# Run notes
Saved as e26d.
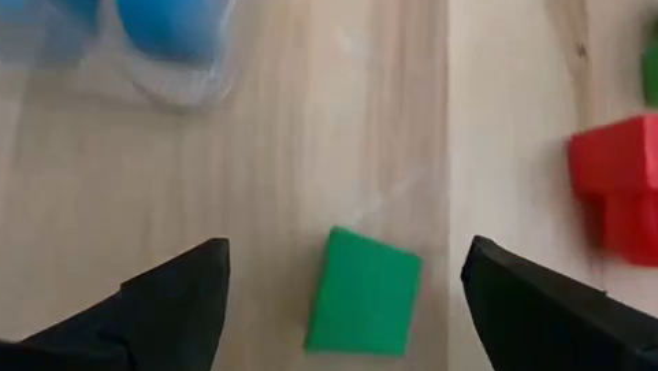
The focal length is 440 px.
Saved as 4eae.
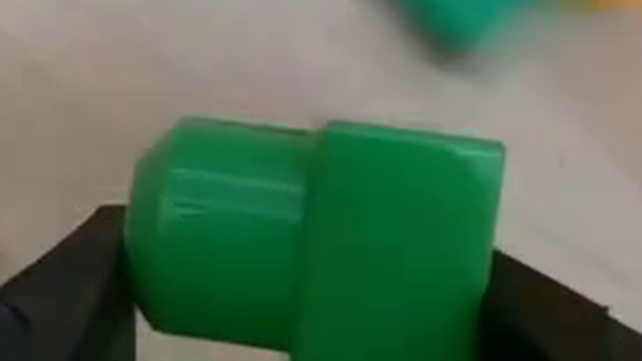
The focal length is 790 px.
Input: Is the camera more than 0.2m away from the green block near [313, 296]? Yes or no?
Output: no
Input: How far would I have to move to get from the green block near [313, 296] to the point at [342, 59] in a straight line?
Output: Around 0.141m, point to point.
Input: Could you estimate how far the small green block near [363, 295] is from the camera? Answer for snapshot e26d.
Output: Roughly 0.121m from the viewpoint.
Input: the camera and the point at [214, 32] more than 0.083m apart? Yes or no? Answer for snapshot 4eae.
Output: yes
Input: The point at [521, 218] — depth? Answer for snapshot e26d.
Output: Estimated at 0.136m.
